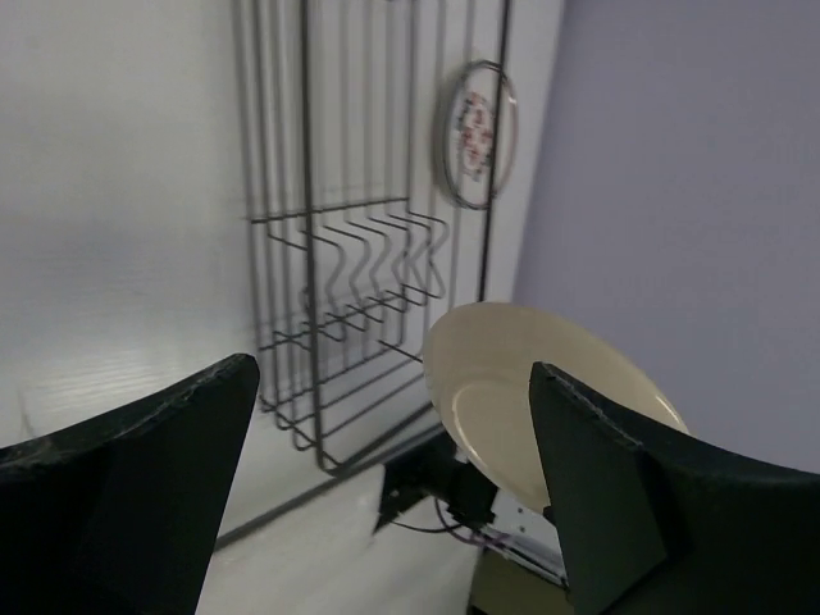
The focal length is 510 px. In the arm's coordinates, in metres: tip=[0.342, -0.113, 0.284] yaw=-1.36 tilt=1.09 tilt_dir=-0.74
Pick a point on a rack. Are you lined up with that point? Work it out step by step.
Rack: at (363, 253)
Where the gripper would land, going straight down: (16, 255)
Gap right in the image ~ 0.301 m
Gap up in the image ~ -0.055 m
Image right, in the arm's axes = (cos(yaw), sin(yaw)) = (cos(-1.36), sin(-1.36)) = (0.209, -0.978)
Image up, in the arm's axes = (-sin(yaw), cos(yaw)) = (0.978, 0.209)
Move = gap right * image right + gap up * image up = 0.301 * (0.209, -0.978) + (-0.055) * (0.978, 0.209) = (0.009, -0.306) m
Target = tip + move = (0.342, -0.113) + (0.009, -0.306) = (0.351, -0.419) m
Distance to move = sqrt(0.009**2 + (-0.306)**2) = 0.306 m
Lined up (within 0.02 m)? 0.306 >= 0.02, so no
